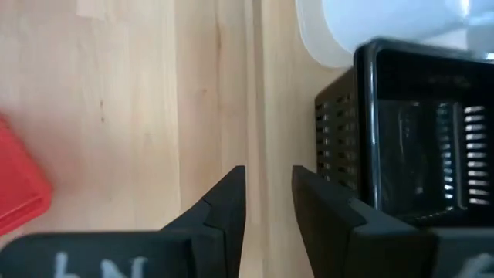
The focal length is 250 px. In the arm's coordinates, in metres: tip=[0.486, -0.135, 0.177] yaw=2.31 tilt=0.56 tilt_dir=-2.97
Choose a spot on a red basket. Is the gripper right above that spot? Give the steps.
Red basket: at (25, 184)
Going straight down, the gripper lands at: (202, 172)
Offset right in the picture ≈ -0.159 m
Offset up in the picture ≈ -0.011 m
Picture right, in the arm's axes = (cos(yaw), sin(yaw)) = (cos(2.31), sin(2.31)) = (-0.674, 0.739)
Picture up, in the arm's axes = (-sin(yaw), cos(yaw)) = (-0.739, -0.674)
Move = offset right × picture right + offset up × picture up = -0.159 × (-0.674, 0.739) + (-0.011) × (-0.739, -0.674) = (0.115, -0.110) m
Goal = tip + move = (0.486, -0.135) + (0.115, -0.110) = (0.601, -0.245) m
Distance to move = √(0.115² + (-0.110)²) = 0.159 m
Lined up (within 0.02 m)? 0.159 ≥ 0.02, so no
